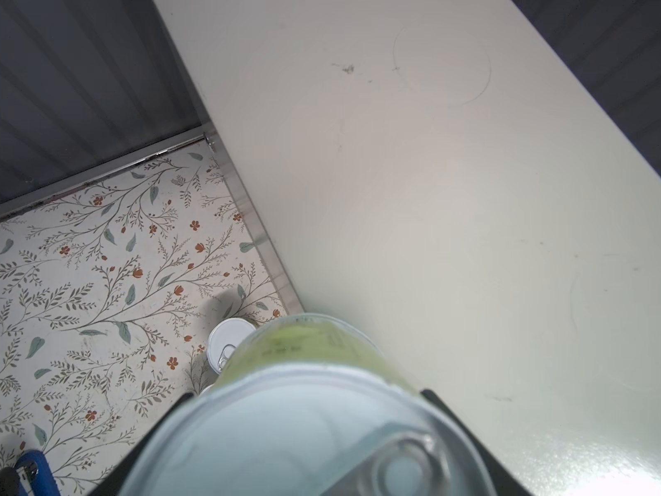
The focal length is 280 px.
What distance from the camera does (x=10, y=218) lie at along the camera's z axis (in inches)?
16.89

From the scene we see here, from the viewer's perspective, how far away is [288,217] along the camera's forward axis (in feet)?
0.438

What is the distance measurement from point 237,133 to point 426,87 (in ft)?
0.361

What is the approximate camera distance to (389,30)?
0.172m

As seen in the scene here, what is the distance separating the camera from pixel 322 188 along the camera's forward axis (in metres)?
0.140

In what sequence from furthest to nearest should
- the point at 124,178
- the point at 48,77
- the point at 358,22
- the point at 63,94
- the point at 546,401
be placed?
the point at 124,178 > the point at 63,94 > the point at 48,77 > the point at 358,22 > the point at 546,401

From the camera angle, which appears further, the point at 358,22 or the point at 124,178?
the point at 124,178

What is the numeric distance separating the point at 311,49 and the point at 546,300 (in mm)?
174

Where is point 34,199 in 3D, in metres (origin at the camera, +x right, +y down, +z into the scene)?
(-0.523, -0.080, 0.444)

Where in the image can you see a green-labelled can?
(296,344)

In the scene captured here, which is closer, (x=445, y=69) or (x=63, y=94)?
(x=445, y=69)

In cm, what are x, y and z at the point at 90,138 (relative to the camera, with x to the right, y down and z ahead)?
(-41.1, -17.4, 43.9)

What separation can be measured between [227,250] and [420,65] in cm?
39.4

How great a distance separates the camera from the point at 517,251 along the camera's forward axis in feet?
0.487

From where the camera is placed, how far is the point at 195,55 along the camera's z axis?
0.148 metres

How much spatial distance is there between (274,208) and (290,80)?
0.072 metres

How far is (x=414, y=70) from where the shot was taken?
0.168m

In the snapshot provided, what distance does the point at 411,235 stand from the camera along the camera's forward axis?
0.141 meters
